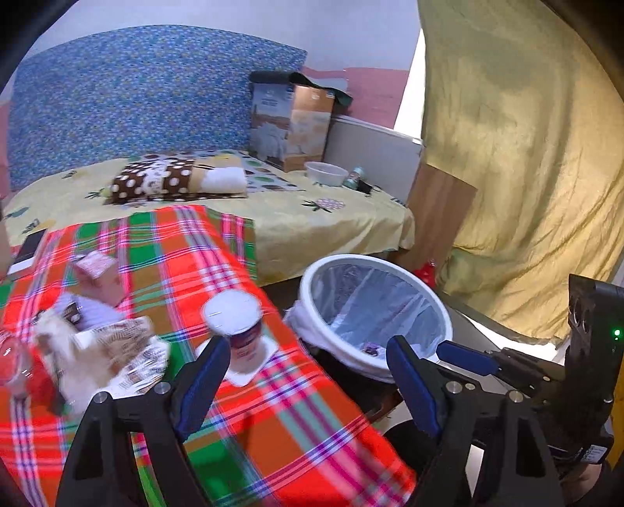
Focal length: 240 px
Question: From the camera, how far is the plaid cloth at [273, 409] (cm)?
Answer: 17.7 centimetres

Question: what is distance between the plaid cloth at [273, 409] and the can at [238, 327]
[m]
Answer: 0.077 metres

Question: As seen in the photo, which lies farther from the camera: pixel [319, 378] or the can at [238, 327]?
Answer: Pixel [319, 378]

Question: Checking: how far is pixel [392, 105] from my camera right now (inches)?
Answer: 38.8 inches

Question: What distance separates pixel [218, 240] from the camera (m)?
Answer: 0.373 metres

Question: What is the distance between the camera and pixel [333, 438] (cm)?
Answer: 16.5 centimetres

